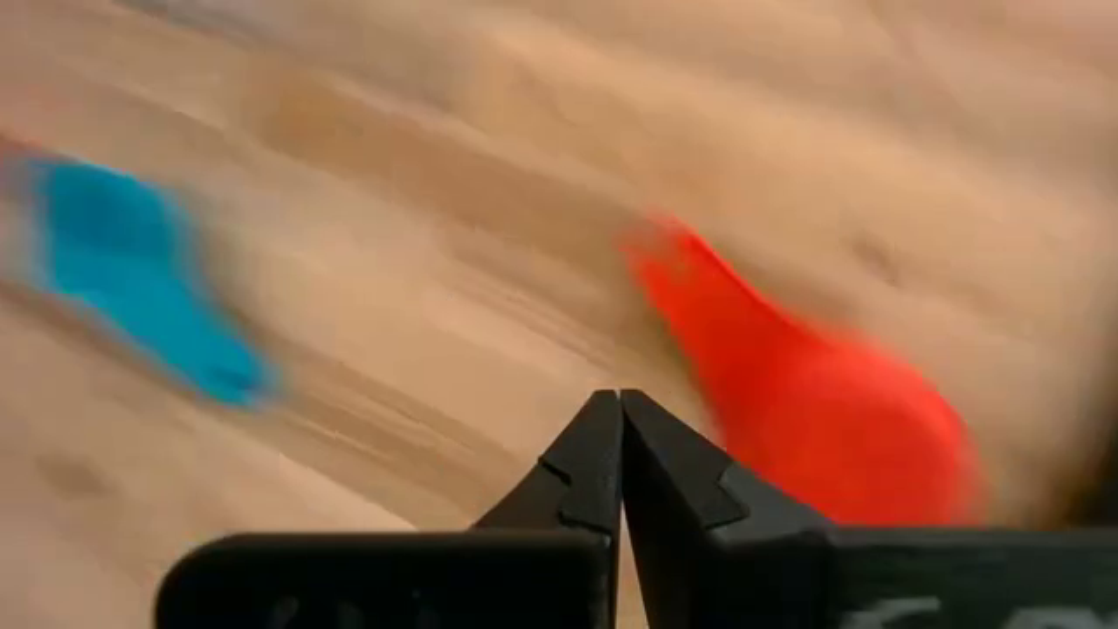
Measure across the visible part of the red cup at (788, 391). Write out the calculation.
True span: about 13.8 cm
Endpoints: (662, 314), (983, 512)
Span in pixels = sqrt((983 - 662)^2 + (512 - 314)^2) = 377 px
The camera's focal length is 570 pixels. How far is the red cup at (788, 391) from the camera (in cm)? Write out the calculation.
Distance from the camera = focal length * true span / span in pixels = 570 * 13.8 / 377 = 20.9 cm
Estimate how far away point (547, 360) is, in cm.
23.0
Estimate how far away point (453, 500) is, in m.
0.24
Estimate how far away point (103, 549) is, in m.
0.27
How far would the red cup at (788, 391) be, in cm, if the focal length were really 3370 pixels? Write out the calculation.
Distance from the camera = focal length * true span / span in pixels = 3370 * 13.8 / 377 = 123.4 cm
